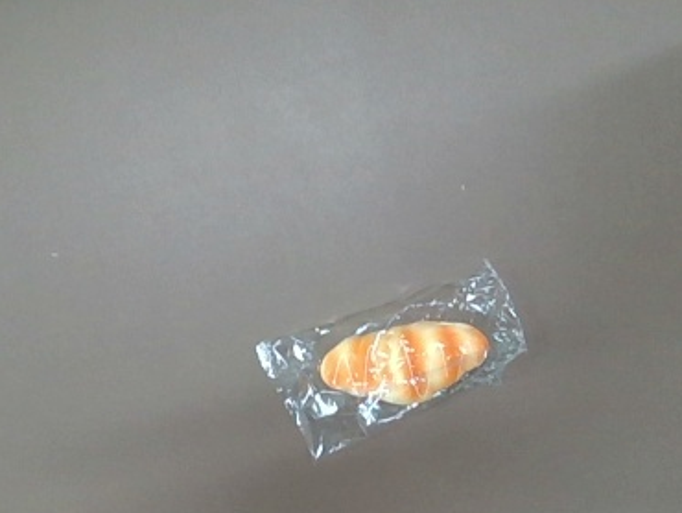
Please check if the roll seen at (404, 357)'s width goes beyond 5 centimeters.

yes

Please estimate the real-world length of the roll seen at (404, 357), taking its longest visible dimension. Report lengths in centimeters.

Roughly 13.4 centimeters at its longest.

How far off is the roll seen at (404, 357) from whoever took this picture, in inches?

Around 21.9 inches.

